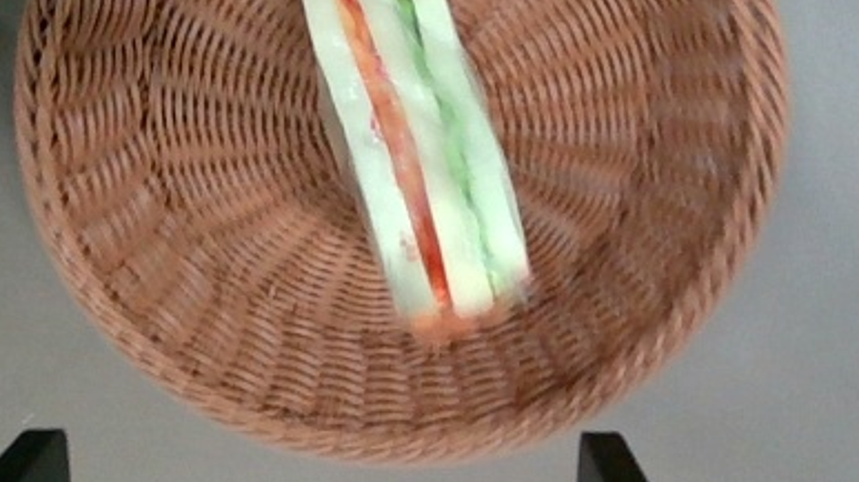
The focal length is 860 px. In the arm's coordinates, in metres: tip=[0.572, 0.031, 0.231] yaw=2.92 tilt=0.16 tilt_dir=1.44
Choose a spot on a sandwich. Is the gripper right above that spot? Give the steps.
Sandwich: pixel (411, 158)
Spot straight below the gripper: (350, 181)
Offset right in the image ~ 0.020 m
Offset up in the image ~ 0.015 m
Image right, in the arm's axes = (cos(yaw), sin(yaw)) = (cos(2.92), sin(2.92)) = (-0.976, 0.220)
Image up, in the arm's axes = (-sin(yaw), cos(yaw)) = (-0.220, -0.976)
Move = offset right * image right + offset up * image up = 0.020 * (-0.976, 0.220) + 0.015 * (-0.220, -0.976) = (-0.023, -0.010) m
Goal = tip + move = (0.572, 0.031) + (-0.023, -0.010) = (0.549, 0.021) m
Length of the move = sqrt((-0.023)**2 + (-0.010)**2) = 0.025 m
Lined up (within 0.02 m)? 0.025 >= 0.02, so no
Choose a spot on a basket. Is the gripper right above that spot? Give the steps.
Basket: pixel (147, 201)
Spot straight below the gripper: (350, 181)
Offset right in the image ~ -0.090 m
Offset up in the image ~ -0.029 m
Image right, in the arm's axes = (cos(yaw), sin(yaw)) = (cos(2.92), sin(2.92)) = (-0.976, 0.220)
Image up, in the arm's axes = (-sin(yaw), cos(yaw)) = (-0.220, -0.976)
Move = offset right * image right + offset up * image up = -0.090 * (-0.976, 0.220) + (-0.029) * (-0.220, -0.976) = (0.094, 0.009) m
Goal = tip + move = (0.572, 0.031) + (0.094, 0.009) = (0.666, 0.040) m
Length of the move = sqrt(0.094**2 + 0.009**2) = 0.094 m
Lined up (within 0.02 m)? 0.094 >= 0.02, so no
